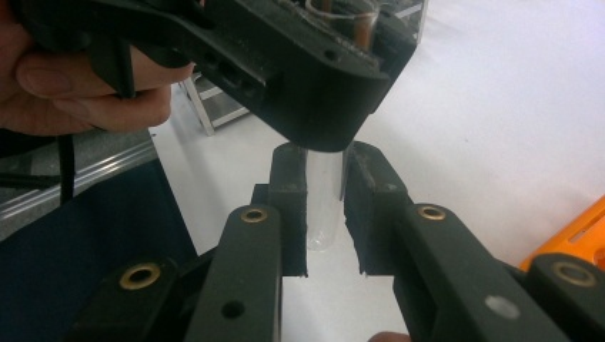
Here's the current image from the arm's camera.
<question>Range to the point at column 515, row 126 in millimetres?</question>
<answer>Approximately 243mm.</answer>
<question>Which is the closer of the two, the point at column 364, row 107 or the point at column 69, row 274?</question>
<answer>The point at column 364, row 107.</answer>
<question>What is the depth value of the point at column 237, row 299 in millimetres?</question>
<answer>Approximately 50mm.</answer>
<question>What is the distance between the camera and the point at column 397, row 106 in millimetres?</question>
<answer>Approximately 271mm.</answer>
